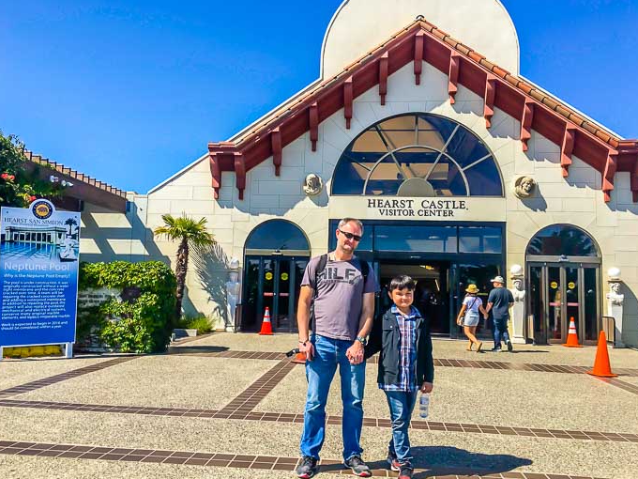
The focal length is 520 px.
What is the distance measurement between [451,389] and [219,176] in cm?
1063

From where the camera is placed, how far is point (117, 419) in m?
5.37

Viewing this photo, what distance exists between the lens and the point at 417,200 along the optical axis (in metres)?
15.3

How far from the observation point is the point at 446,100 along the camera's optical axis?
15.9 metres

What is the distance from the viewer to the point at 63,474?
3.82 meters

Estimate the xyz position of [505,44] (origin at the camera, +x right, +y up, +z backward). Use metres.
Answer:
(6.46, 6.75, -18.00)

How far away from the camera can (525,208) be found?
49.5ft

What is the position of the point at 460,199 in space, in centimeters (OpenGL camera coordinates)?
(414, 117, -1523)

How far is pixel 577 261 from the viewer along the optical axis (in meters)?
14.8

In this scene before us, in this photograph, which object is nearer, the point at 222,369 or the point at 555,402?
the point at 555,402

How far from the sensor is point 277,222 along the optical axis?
15930 mm

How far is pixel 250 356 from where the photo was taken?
10.3 meters

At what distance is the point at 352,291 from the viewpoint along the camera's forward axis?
400 cm

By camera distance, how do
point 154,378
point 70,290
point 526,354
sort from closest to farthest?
1. point 154,378
2. point 70,290
3. point 526,354

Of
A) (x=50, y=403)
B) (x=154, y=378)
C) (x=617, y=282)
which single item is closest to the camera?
(x=50, y=403)

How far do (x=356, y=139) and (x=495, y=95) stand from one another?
4321mm

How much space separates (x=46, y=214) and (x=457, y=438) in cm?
819

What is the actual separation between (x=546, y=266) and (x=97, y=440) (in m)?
13.3

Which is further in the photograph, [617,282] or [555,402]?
[617,282]

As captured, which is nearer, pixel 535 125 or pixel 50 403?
pixel 50 403

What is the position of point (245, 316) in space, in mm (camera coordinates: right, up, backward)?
(-2232, -2316, -15685)

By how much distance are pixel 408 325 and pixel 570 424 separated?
2944mm

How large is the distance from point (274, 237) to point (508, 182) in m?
7.12
